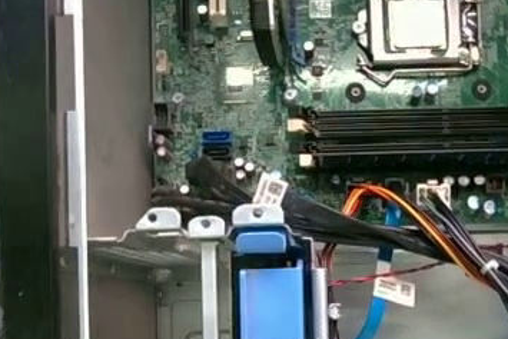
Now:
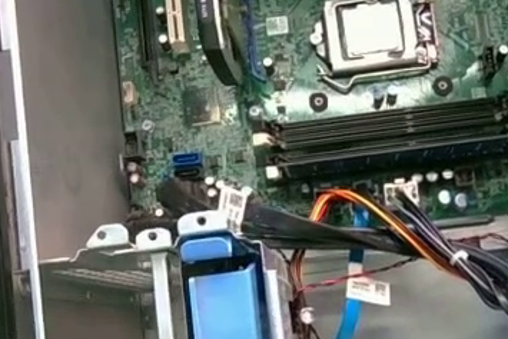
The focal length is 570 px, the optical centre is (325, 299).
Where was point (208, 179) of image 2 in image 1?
[237, 160]
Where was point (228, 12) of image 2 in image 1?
out of view
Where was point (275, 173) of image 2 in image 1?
[308, 162]
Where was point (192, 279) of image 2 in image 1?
[243, 272]
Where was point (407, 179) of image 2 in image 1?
[439, 181]
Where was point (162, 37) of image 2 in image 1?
[201, 8]
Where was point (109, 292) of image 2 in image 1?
[130, 267]
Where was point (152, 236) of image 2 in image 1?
[205, 224]
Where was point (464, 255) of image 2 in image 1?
[495, 265]
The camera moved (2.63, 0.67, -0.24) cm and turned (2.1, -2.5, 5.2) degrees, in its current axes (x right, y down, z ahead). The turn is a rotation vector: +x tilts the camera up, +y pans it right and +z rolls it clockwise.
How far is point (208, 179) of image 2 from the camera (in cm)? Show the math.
In image 1: (237, 160)
Lens distortion: small
Corrected for the turn = (237, 160) rotated by (-2.1, 2.5, -5.2) degrees = (252, 190)
Disparity in x = 252 - 208 = 44 px
Pixels from centre = 252 - 325 = -73 px
Depth = (focal length * move right - pixels from centre * move ahead) / disparity = (570 * 2.63 - (-73) * (-0.24)) / 44 = (1499.1 - 17.52) / 44 = 1481.58 / 44 = 33.7 cm
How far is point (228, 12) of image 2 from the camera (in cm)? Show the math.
In image 1: out of view, so can't triangulate
Estimated depth: about 27.5 cm
